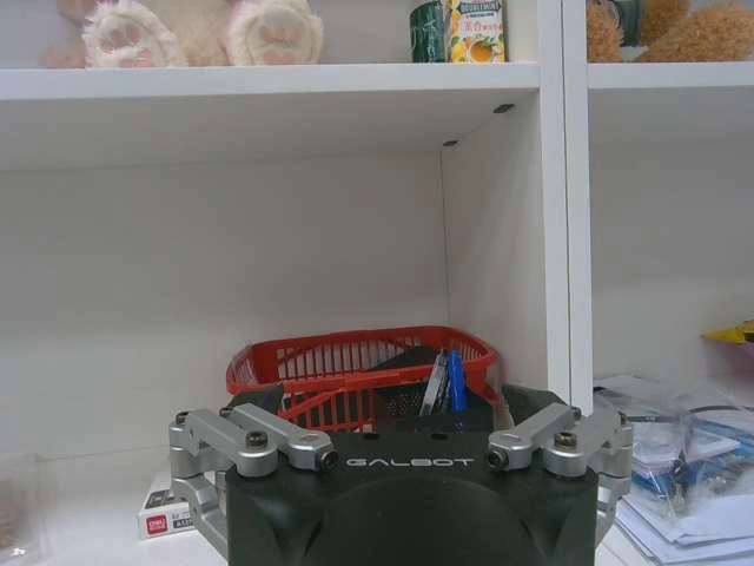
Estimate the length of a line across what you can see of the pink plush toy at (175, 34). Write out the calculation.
True span: about 16.9 cm
Endpoints: (81, 34), (322, 34)
Span in the image = 322 - 81 = 241 px
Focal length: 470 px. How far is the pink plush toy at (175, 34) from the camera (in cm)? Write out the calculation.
Distance from the camera = focal length * true span / span in the image = 470 * 16.9 / 241 = 33.0 cm
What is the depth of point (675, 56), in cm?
40.1
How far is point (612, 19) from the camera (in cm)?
36.8
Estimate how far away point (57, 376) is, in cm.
51.8
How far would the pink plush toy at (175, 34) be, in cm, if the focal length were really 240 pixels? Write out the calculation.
Distance from the camera = focal length * true span / span in the image = 240 * 16.9 / 241 = 16.8 cm
